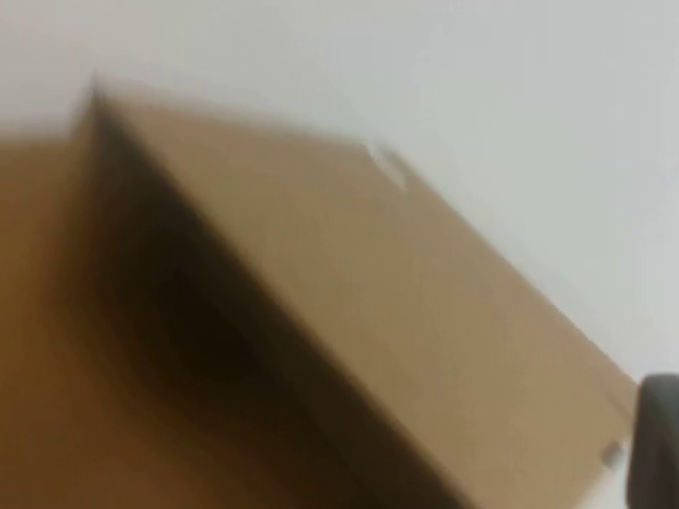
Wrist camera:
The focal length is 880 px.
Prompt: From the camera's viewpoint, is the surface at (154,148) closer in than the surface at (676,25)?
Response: yes

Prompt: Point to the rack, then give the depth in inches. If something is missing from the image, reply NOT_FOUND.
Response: NOT_FOUND

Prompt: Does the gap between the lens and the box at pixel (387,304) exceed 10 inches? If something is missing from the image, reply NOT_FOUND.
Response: yes

